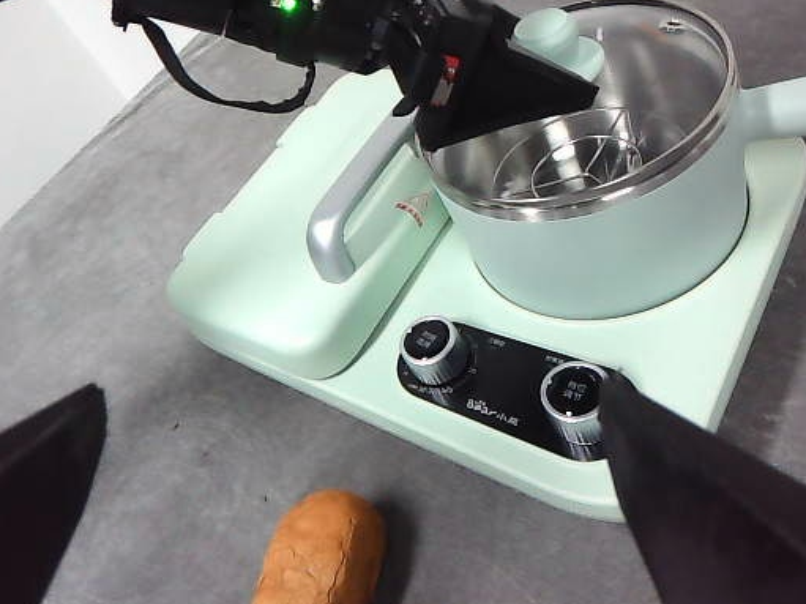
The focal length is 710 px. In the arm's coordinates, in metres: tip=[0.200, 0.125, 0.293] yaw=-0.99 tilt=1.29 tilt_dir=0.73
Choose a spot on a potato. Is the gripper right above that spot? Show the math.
Potato: pixel (319, 554)
Spot straight below the gripper: below the picture
Offset right in the picture: about -0.127 m
Offset up in the picture: about 0.101 m
Picture right, in the arm's axes = (cos(yaw), sin(yaw)) = (cos(-0.99), sin(-0.99)) = (0.549, -0.836)
Picture up, in the arm's axes = (-sin(yaw), cos(yaw)) = (0.836, 0.549)
Move = offset right * picture right + offset up * picture up = -0.127 * (0.549, -0.836) + 0.101 * (0.836, 0.549) = (0.015, 0.162) m
Target = tip + move = (0.200, 0.125) + (0.015, 0.162) = (0.215, 0.287) m
Distance to move = sqrt(0.015^2 + 0.162^2) = 0.163 m
Lined up (within 0.02 m)? 0.163 >= 0.02, so no
